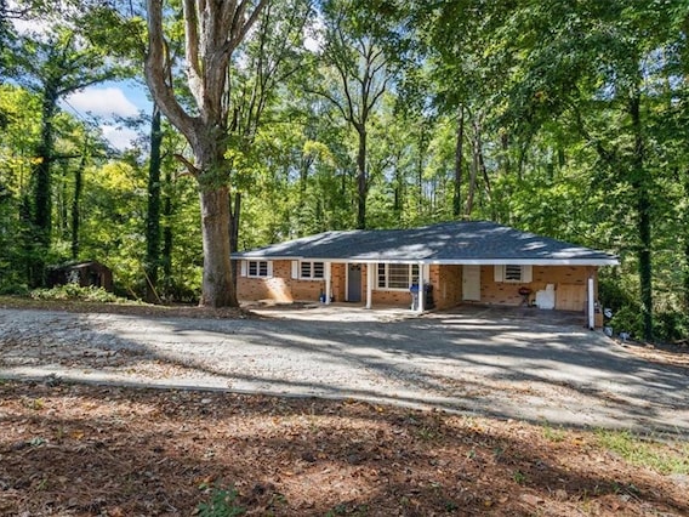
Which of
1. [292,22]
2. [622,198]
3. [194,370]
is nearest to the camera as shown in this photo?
[194,370]

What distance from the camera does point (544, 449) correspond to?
3.59 metres

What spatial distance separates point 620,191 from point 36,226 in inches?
929

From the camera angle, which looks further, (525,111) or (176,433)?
(525,111)

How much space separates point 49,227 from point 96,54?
8549 millimetres

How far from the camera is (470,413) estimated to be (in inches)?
176

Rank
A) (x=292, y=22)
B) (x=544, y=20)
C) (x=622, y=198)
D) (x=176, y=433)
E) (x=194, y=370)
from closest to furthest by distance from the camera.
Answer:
(x=176, y=433) < (x=194, y=370) < (x=544, y=20) < (x=622, y=198) < (x=292, y=22)

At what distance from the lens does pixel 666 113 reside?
13.0 m

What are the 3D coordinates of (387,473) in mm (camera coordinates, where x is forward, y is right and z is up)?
(2923, 285, -1422)

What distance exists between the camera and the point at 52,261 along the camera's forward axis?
66.8 ft

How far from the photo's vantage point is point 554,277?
51.9 feet

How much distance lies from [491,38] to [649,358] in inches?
293

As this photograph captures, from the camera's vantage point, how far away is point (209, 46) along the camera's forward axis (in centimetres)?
1130

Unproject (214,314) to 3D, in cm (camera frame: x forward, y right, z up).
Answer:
(1069, -314, -136)

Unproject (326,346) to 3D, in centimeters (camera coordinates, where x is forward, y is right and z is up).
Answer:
(766, -30, -152)

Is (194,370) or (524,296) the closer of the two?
(194,370)

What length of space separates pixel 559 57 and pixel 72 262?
1866 centimetres

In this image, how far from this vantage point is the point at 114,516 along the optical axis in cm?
229

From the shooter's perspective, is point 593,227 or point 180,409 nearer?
point 180,409

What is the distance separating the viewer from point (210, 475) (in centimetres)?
278

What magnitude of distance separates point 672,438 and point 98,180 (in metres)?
25.7

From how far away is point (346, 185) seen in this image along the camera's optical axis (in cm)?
2945

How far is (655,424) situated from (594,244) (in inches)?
571
